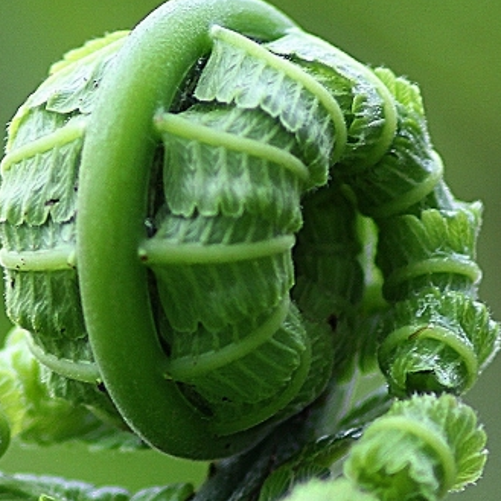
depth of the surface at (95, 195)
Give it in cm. I'd estimate 12.3 centimetres.
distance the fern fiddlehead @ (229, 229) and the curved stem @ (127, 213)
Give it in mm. Estimated: 6 millimetres.
